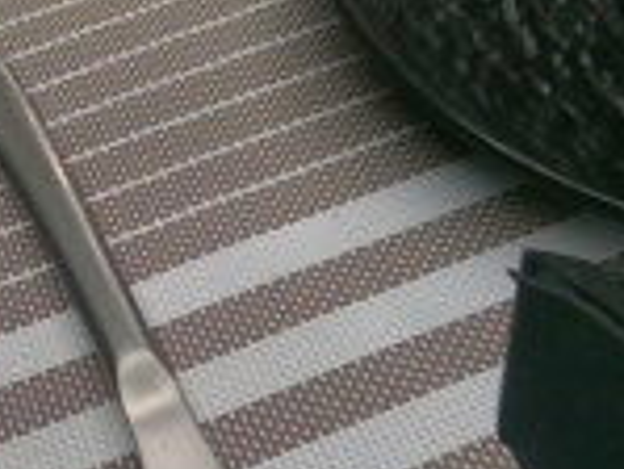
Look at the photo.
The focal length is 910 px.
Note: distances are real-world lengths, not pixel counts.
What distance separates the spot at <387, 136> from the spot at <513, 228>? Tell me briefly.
1.3 inches or so.
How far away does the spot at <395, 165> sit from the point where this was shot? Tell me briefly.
Roughly 8.1 inches.
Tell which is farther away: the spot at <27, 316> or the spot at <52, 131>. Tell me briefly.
The spot at <52, 131> lies farther out.
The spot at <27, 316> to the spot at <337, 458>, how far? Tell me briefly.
I'd say 2.6 inches.
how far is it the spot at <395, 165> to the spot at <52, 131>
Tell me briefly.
Around 3.1 inches, point to point.
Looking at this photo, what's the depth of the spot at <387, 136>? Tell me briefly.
I'd estimate 8.3 inches.
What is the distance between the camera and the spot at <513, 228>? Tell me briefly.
Maybe 7.8 inches.
